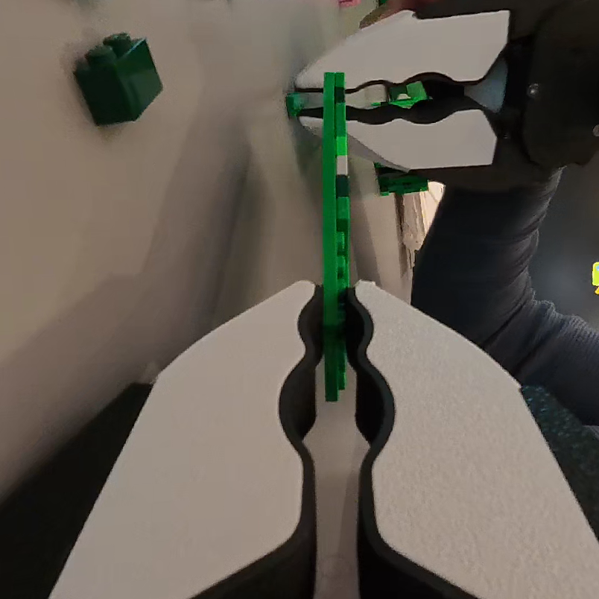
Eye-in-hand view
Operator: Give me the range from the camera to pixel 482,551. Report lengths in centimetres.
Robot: 6.7 cm
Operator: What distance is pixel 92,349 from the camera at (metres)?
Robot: 0.105 m
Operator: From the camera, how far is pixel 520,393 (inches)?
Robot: 3.6 in
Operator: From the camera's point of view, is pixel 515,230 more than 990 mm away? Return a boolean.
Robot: False
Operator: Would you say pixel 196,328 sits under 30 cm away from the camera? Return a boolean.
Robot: True
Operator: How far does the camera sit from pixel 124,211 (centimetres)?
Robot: 12.1 cm
